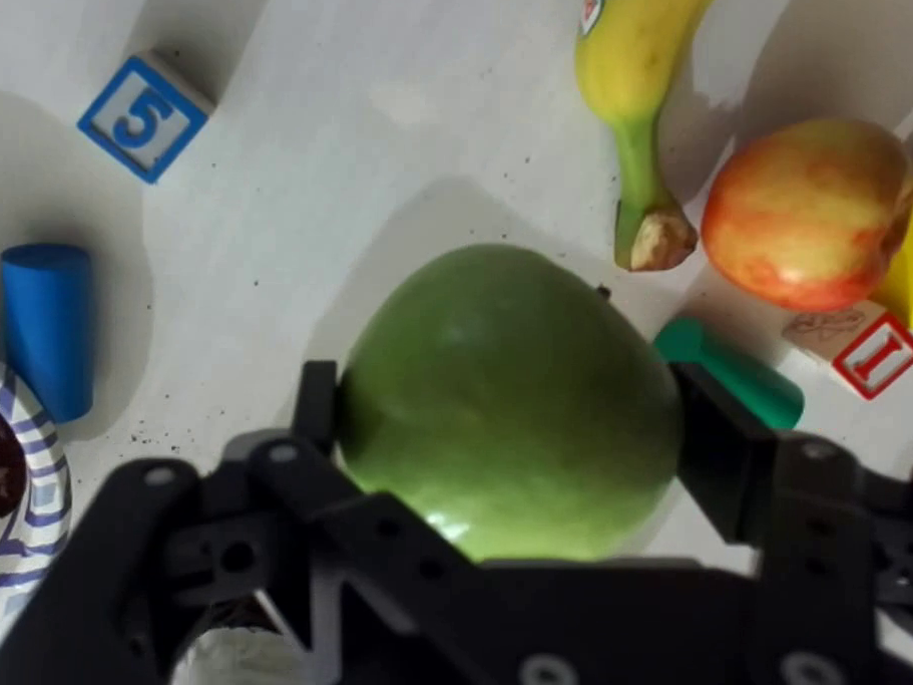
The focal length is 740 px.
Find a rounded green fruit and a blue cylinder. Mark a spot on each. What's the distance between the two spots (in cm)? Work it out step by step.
Rounded green fruit: pixel (505, 425), depth ≈ 13.7 cm
Blue cylinder: pixel (51, 335), depth ≈ 25.7 cm
Offset in the image plane ≈ 13.6 cm
Depth offset = 25.7 − 13.7 = 12.0 cm
Total distance = √(offset in the image plane² + depth offset²) = √(13.6² + 12.0²) = 18.1 cm
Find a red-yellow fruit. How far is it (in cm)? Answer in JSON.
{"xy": [812, 213], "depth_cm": 23.4}
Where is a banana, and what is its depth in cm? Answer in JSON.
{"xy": [622, 74], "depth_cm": 23.9}
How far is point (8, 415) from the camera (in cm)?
25.5
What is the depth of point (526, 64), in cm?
26.5
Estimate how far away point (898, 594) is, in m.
0.115
